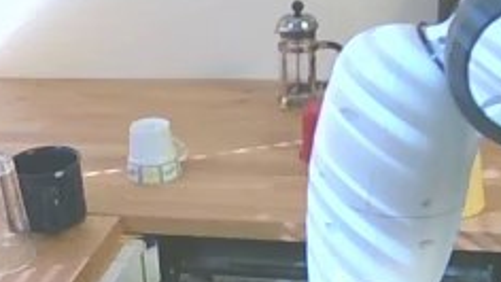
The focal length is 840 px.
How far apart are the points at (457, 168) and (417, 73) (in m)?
0.076
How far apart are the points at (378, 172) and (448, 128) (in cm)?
5.4
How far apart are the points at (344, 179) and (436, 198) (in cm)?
6.4
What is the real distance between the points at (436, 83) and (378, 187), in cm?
7.9
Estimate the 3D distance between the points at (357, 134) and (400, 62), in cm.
5.6
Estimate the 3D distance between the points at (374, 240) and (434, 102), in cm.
10.3
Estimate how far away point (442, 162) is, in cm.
56.7
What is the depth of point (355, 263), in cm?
58.5
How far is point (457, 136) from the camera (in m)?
0.566
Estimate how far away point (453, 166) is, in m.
0.572
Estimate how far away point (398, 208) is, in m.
0.577
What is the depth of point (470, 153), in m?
0.580
